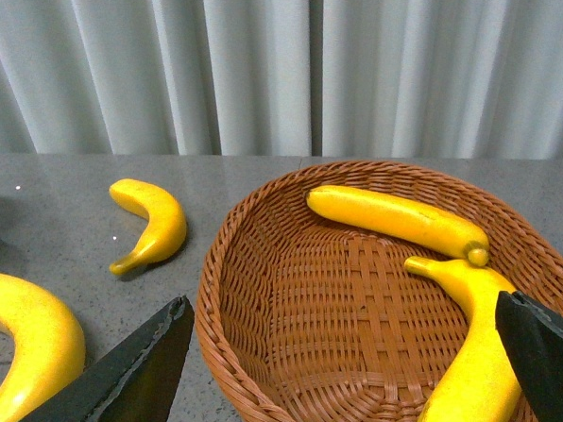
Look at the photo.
Operator: If you push the curved banana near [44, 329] sideways from its left side, as seen from the camera, does it move away from the gripper or toward the gripper?
Robot: toward the gripper
Operator: If the curved banana swapped spots with whatever lies at the centre of the frame, would the centre item head left or right?
Robot: left
